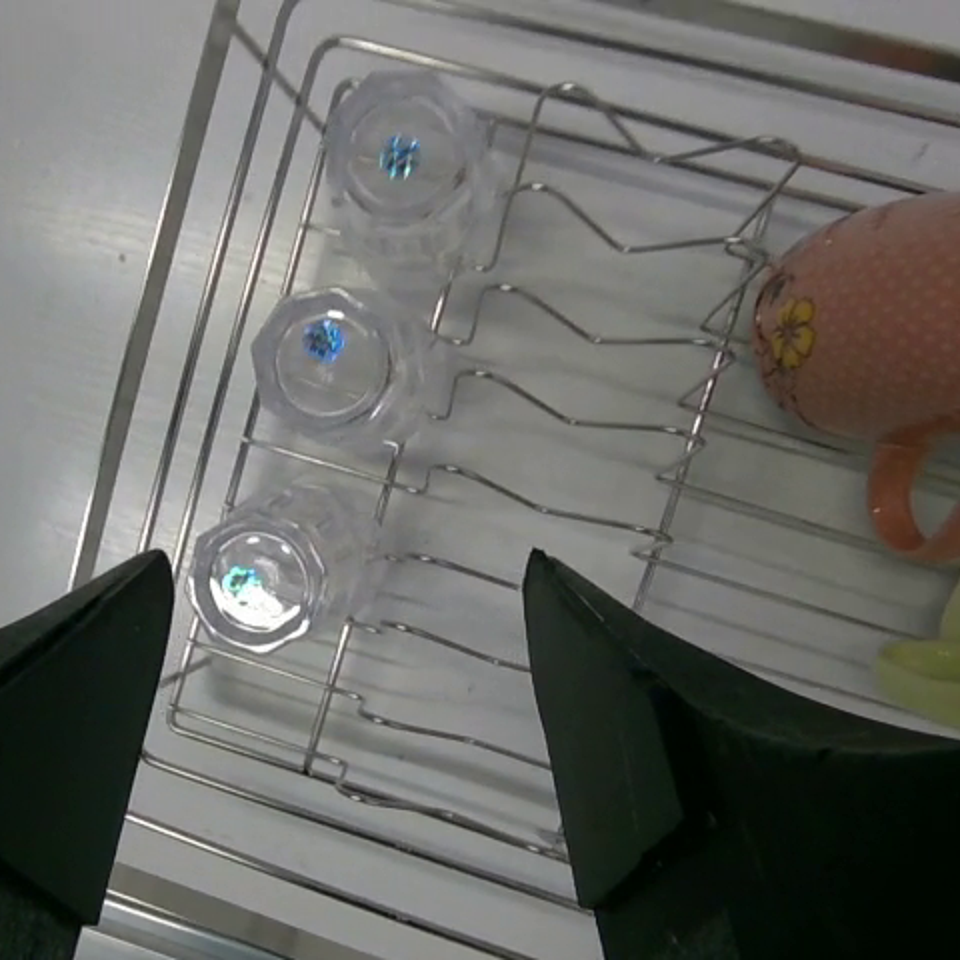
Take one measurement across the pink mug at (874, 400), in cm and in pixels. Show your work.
Real span: about 10.6 cm
Edge pixels: (874, 209), (874, 521)
Span in pixels = 521 - 209 = 312 px
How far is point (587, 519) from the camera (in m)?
0.333
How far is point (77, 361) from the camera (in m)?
0.357
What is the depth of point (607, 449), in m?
0.331
